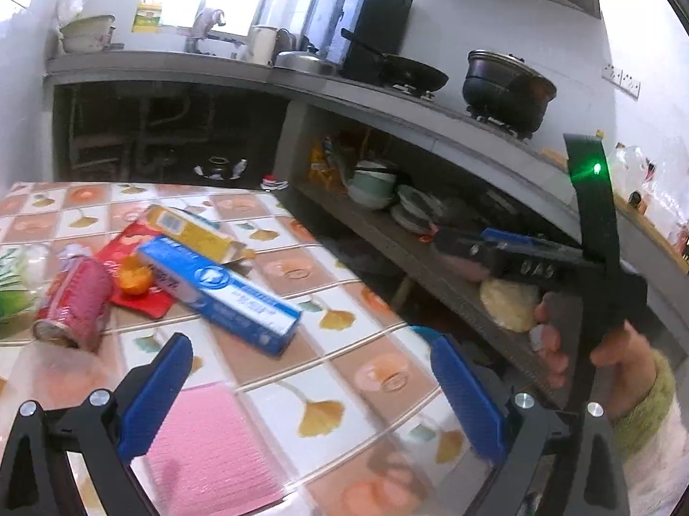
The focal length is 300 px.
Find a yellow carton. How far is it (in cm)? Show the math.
Position in the image: (197, 233)
Opposite edges: (189, 248), (204, 220)
Apparent size = sqrt((204 - 189)**2 + (248 - 220)**2) = 32 px
Real size ~ 3.7 cm
Distance from the camera = focal length * real size / apparent size = 300 * 3.7 / 32 = 34.7 cm
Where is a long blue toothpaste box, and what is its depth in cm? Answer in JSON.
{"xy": [222, 294], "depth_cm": 28.1}
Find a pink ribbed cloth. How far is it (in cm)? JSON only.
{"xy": [211, 456], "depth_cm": 15.2}
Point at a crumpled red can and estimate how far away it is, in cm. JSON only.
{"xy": [77, 303], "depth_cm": 18.6}
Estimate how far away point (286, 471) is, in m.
0.179
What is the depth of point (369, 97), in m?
0.722
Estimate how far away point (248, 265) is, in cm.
39.3
